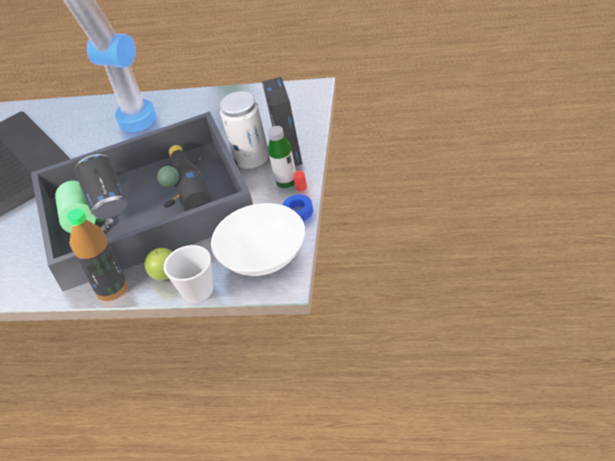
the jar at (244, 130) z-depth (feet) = 5.4
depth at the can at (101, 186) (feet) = 5.1
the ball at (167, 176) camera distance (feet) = 5.3
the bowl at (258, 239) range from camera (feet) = 5.1
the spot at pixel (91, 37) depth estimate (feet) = 5.6
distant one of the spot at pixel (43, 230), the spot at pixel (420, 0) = spot at pixel (420, 0)
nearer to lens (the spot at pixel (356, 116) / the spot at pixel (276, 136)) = spot at pixel (276, 136)
